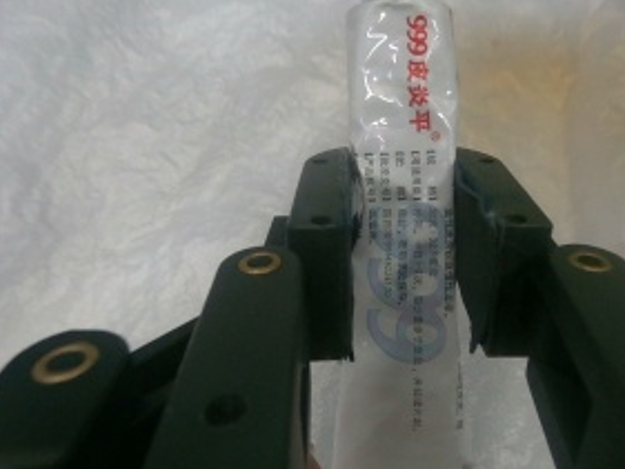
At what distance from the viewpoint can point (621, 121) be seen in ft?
0.51

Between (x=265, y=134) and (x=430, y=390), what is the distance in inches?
4.03

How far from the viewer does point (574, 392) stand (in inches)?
2.57

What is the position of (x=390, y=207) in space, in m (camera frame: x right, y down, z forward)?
(0.016, -0.005, 0.096)

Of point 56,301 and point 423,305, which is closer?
point 423,305

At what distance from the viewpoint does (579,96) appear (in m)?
0.16

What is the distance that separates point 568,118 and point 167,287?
5.55 inches

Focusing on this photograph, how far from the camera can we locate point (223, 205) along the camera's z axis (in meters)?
0.15

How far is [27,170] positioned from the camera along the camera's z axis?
0.16 metres

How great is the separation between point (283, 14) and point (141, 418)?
0.17m

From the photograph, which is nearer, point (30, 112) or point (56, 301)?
point (56, 301)

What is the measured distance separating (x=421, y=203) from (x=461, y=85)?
3.67 inches

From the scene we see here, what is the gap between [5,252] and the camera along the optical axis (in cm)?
14.9

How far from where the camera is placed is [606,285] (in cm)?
6.7

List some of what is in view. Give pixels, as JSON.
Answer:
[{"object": "clear ointment tube", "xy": [405, 156]}]

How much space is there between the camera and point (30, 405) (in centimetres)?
5.8

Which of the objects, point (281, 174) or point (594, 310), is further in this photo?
point (281, 174)

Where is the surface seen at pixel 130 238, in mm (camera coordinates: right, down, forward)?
(-52, 1, 149)
